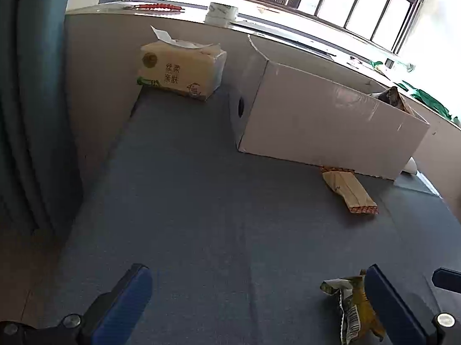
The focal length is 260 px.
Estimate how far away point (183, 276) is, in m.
0.174
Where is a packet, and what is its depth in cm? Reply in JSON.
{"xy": [351, 194], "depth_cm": 30.1}
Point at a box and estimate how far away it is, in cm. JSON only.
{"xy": [328, 114], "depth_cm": 29.9}
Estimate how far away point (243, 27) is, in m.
0.541
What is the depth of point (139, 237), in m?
0.185
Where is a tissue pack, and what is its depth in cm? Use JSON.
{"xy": [181, 68], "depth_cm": 36.7}
